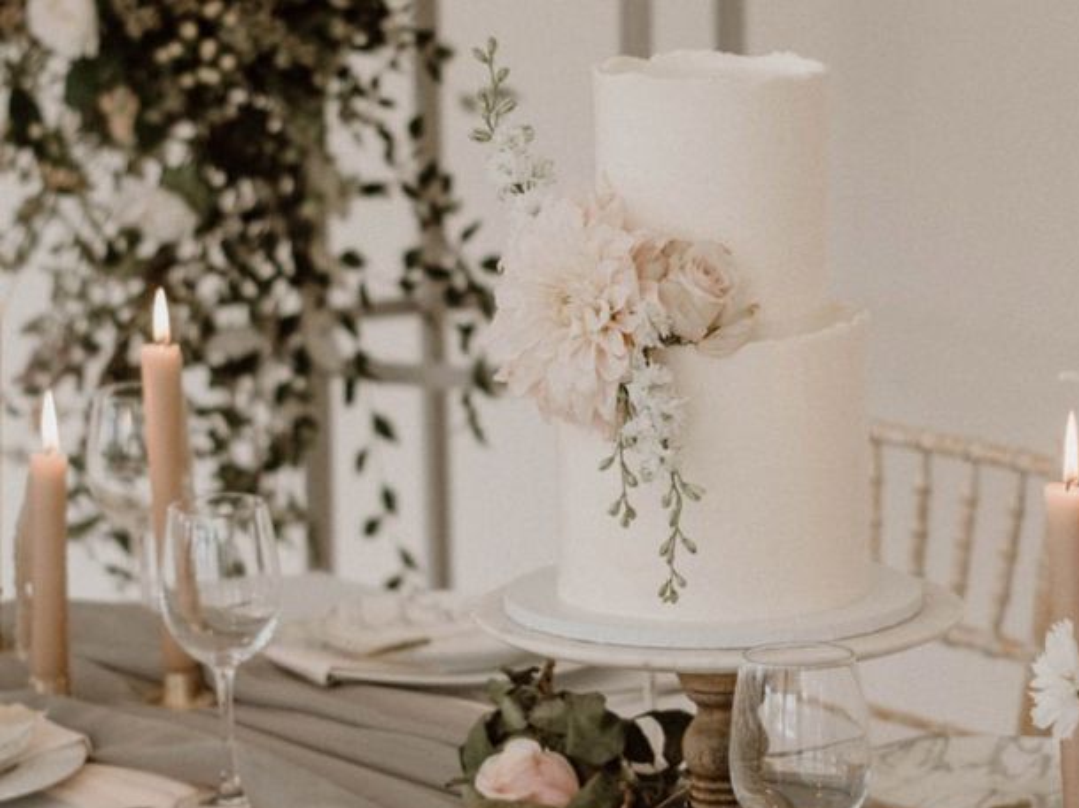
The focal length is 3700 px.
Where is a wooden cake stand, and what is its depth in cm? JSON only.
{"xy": [714, 709], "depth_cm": 233.3}
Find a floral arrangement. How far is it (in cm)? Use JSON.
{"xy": [601, 316], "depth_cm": 223.8}
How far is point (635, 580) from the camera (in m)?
2.311
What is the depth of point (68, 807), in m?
2.527
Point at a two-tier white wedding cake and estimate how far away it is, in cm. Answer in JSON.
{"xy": [741, 397], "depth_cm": 228.3}
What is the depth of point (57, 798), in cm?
254.8
